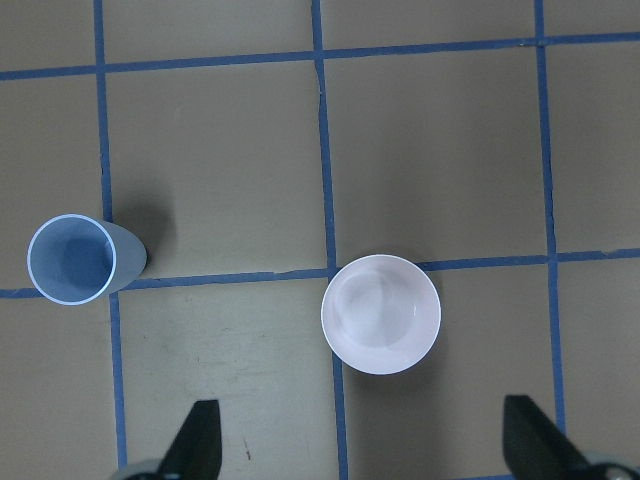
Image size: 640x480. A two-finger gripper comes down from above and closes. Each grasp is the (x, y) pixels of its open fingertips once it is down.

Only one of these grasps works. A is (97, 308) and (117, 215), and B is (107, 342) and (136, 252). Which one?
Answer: A

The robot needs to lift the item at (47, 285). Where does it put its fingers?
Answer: [[73, 210], [90, 305]]

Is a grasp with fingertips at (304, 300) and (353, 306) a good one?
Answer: Yes

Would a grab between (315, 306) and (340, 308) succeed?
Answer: Yes

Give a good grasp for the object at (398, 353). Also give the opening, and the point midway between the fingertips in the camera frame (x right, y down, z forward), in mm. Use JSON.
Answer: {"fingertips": [[398, 325], [447, 328]], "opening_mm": 52, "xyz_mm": [101, 93, 500]}

